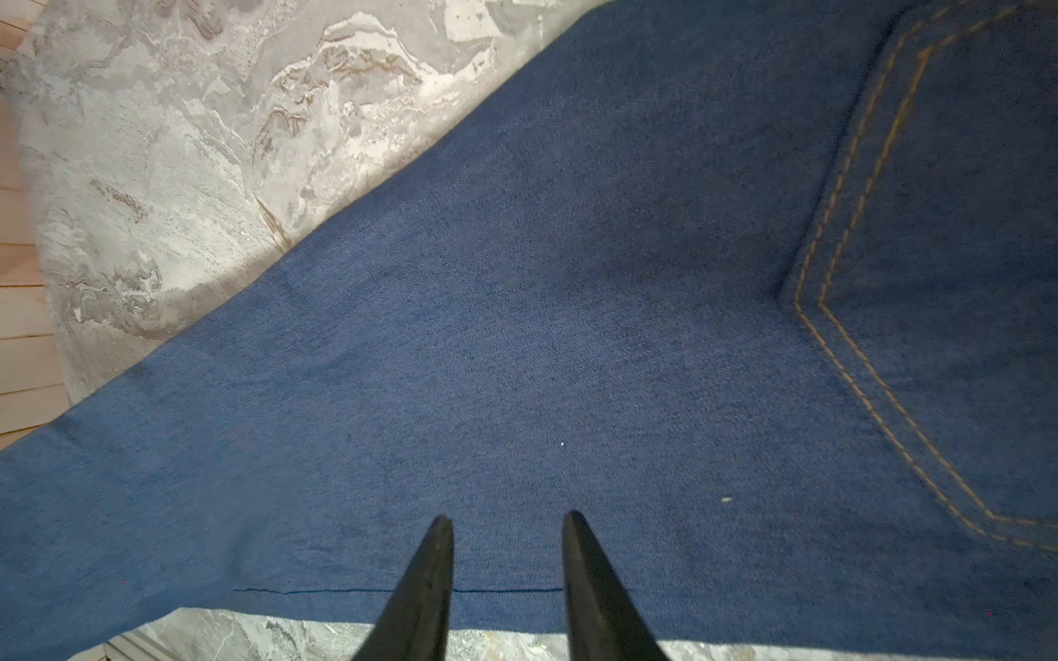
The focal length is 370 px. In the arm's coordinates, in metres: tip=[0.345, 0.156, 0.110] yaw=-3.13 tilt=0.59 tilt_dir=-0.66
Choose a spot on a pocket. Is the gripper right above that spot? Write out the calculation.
Pocket: at (920, 292)
Going straight down, the gripper lands at: (585, 421)
Offset right in the picture: about 0.101 m
Offset up in the picture: about 0.057 m
Picture right, in the arm's axes = (cos(yaw), sin(yaw)) = (cos(-3.13), sin(-3.13)) = (-1.000, -0.012)
Picture up, in the arm's axes = (-sin(yaw), cos(yaw)) = (0.012, -1.000)
Move = offset right * picture right + offset up * picture up = 0.101 * (-1.000, -0.012) + 0.057 * (0.012, -1.000) = (-0.100, -0.058) m
Target = tip + move = (0.345, 0.156) + (-0.100, -0.058) = (0.245, 0.098) m
Distance to move = sqrt((-0.100)^2 + (-0.058)^2) = 0.116 m
Lined up (within 0.02 m)? 0.116 >= 0.02, so no
